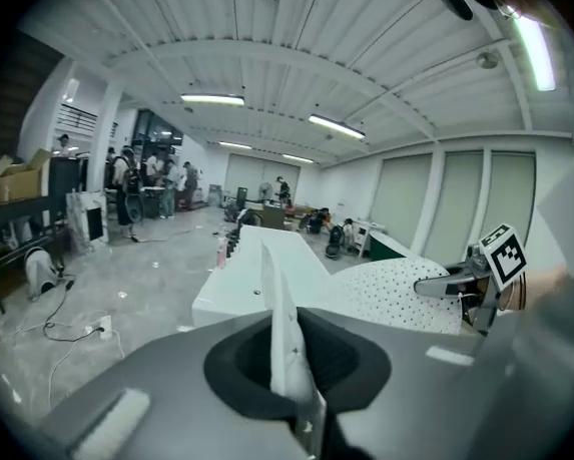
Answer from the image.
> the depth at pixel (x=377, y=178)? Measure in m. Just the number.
3.69
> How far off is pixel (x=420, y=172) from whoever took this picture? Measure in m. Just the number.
2.50
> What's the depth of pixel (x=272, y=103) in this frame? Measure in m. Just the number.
2.66
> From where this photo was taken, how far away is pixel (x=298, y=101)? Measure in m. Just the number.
2.46
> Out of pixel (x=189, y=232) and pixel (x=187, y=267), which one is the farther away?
pixel (x=189, y=232)
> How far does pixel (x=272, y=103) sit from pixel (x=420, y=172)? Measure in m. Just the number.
3.46
